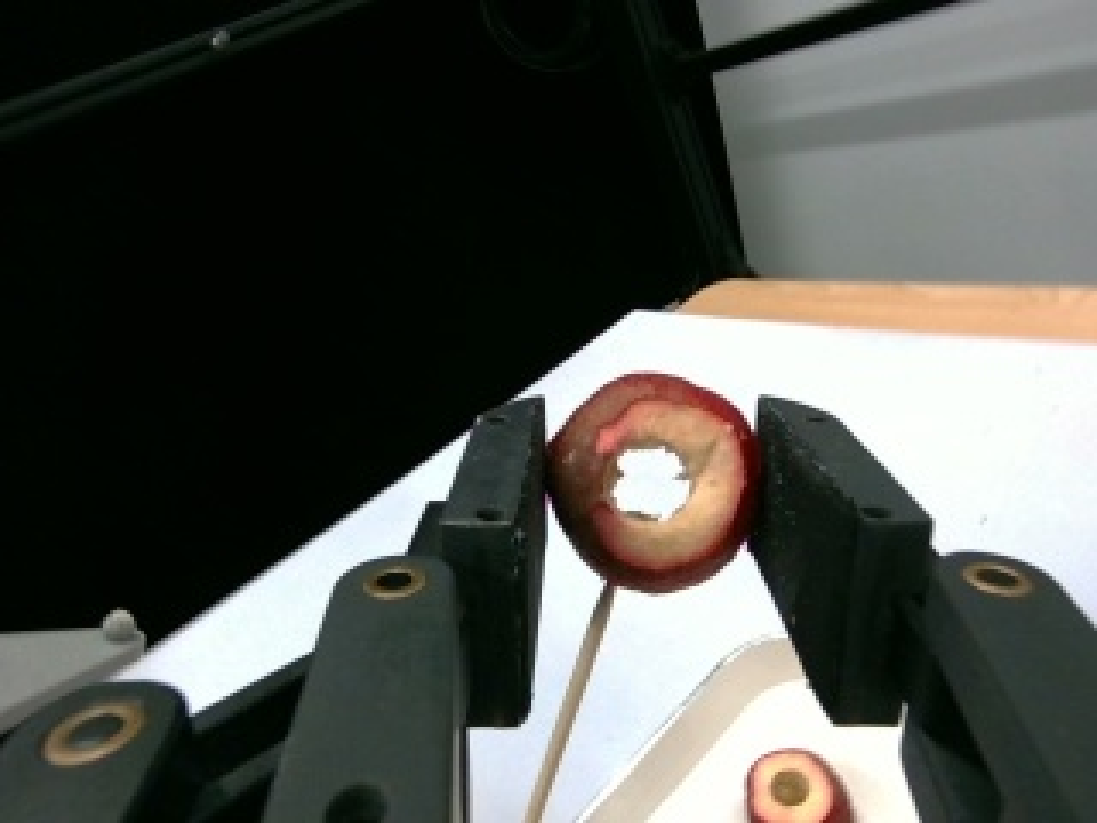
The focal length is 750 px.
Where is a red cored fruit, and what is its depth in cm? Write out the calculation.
Pixel: (793, 786)
Edges: (749, 785), (841, 785)
Size in the image = 841 - 749 = 92 px
Actual size ≈ 2.6 cm
Distance = focal length × actual size / size in the image = 750 × 2.6 / 92 = 21.2 cm
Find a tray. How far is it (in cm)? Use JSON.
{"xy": [749, 711], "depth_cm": 26.4}
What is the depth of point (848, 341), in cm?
46.3
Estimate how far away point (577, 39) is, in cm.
140.8
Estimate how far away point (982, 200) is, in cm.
142.5
